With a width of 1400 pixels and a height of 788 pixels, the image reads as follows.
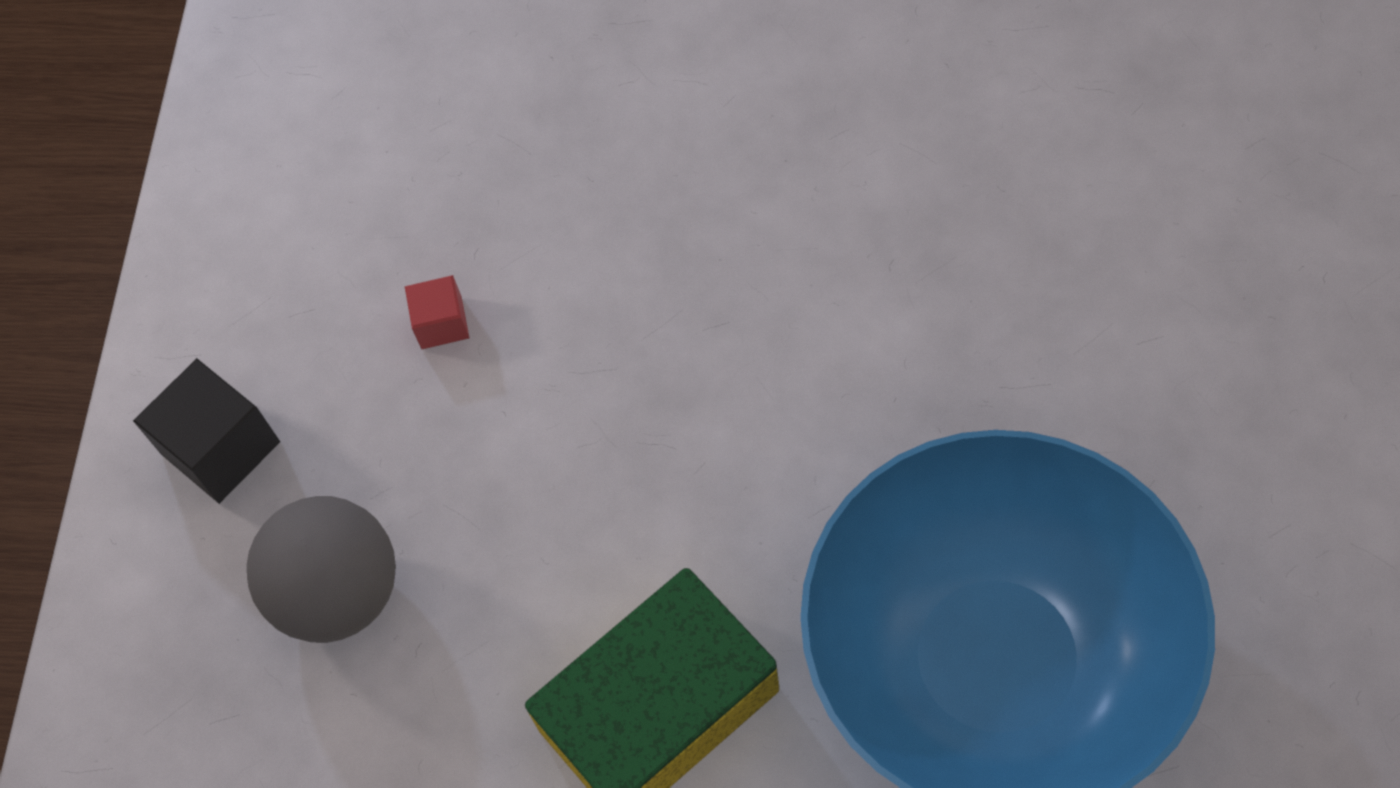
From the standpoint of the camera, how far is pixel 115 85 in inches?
76.89

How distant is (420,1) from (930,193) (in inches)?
12.02

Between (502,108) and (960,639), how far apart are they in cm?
37.6

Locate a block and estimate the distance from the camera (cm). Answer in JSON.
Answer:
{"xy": [436, 312], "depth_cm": 90.3}

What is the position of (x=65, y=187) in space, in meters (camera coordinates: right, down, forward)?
(-0.654, -0.213, 1.901)

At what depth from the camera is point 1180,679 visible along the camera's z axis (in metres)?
0.782

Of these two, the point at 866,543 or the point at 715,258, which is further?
the point at 715,258

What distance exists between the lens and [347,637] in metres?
0.836

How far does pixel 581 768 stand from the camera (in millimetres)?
783

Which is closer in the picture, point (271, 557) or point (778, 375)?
point (271, 557)

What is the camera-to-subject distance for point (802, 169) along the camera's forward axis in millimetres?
952

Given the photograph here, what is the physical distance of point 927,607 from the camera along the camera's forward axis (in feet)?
2.757

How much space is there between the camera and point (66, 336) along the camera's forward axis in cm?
182.4

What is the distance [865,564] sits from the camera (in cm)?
82.9

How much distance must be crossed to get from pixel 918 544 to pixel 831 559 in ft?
0.171

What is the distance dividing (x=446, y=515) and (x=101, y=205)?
3.761 ft

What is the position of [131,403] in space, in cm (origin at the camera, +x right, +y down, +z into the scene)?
(-28.5, 0.5, 92.3)

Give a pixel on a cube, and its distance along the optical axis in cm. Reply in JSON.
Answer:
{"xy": [207, 430], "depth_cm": 86.5}

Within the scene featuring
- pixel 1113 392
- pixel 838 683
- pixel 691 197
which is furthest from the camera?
pixel 691 197
